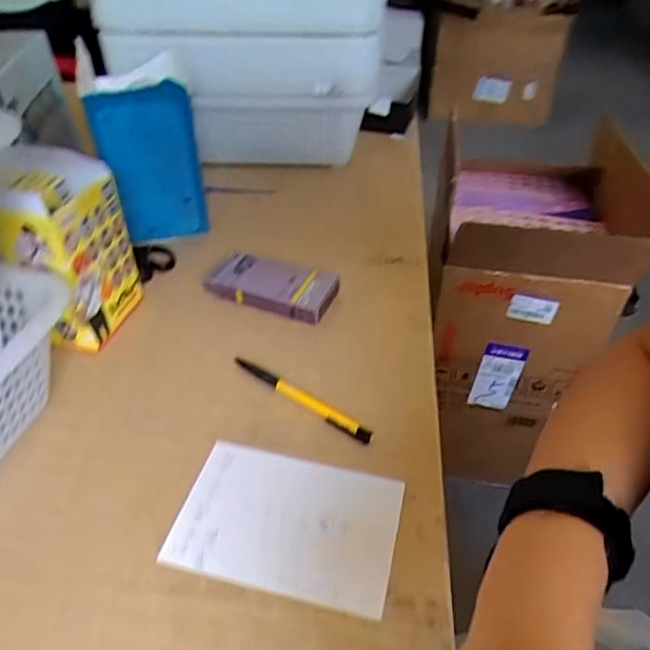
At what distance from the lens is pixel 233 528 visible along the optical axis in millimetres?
384

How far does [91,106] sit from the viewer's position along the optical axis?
0.566 m

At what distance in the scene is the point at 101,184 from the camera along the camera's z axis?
1.590 ft

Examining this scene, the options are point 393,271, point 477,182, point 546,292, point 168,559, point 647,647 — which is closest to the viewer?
point 168,559

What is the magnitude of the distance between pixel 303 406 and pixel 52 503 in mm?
196

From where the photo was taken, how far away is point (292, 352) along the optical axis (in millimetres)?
514

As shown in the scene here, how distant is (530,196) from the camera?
3.650ft

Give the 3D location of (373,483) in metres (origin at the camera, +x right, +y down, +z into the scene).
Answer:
(0.035, 0.115, 0.411)

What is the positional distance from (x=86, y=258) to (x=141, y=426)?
0.148m

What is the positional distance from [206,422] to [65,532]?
0.124 meters

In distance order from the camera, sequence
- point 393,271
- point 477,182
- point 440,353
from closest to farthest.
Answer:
point 393,271 → point 440,353 → point 477,182

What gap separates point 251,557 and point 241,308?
0.261 m

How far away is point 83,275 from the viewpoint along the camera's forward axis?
1.567 ft

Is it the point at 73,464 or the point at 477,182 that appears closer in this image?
the point at 73,464

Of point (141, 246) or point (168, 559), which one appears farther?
point (141, 246)

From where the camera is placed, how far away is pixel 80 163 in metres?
0.491

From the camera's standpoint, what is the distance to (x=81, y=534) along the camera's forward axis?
0.380 meters

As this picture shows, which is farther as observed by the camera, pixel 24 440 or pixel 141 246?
pixel 141 246

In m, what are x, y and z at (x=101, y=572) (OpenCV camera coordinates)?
(-0.142, 0.158, 0.361)

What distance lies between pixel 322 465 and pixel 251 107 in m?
0.496

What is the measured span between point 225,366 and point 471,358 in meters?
0.645

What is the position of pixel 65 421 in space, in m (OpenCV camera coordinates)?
(-0.210, 0.078, 0.460)

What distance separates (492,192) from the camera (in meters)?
1.219
